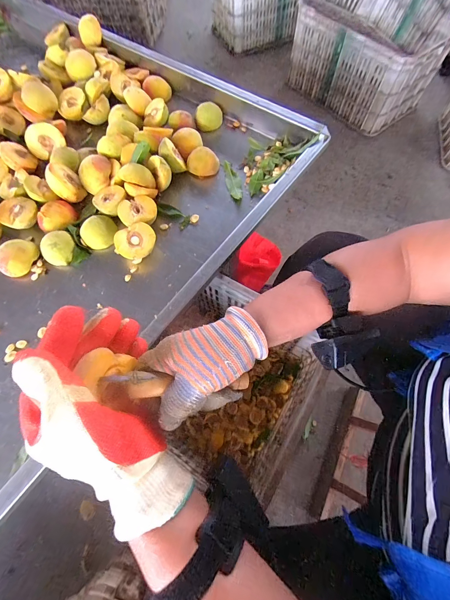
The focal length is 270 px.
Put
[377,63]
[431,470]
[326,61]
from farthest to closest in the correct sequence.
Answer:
[326,61] > [377,63] > [431,470]

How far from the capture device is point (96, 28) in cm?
61.5

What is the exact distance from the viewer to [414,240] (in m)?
0.273

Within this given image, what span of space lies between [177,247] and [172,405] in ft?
0.946

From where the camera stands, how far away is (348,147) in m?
1.069

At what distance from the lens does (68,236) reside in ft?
1.417

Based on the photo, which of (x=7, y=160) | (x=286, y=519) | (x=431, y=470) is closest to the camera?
(x=431, y=470)

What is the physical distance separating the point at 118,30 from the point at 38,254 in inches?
61.41

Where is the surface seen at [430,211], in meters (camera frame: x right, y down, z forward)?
(0.751, -0.325, 0.981)

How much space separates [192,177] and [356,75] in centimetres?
99.9

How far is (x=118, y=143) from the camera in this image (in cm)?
47.7

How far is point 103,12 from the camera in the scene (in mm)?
1267

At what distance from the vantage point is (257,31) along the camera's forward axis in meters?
1.286

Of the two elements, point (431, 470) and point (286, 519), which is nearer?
point (431, 470)

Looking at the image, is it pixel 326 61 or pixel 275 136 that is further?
pixel 326 61

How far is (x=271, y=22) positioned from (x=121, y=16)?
2.411 feet

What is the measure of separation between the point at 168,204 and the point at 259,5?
4.552 feet

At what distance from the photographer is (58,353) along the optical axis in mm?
213

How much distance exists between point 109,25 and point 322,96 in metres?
1.095

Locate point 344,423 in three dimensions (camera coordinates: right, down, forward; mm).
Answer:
(304, 314, 680)

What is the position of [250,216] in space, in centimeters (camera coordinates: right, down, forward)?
(3.9, -12.7, 40.6)

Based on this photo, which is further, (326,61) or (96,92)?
(326,61)

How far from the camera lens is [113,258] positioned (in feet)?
1.463
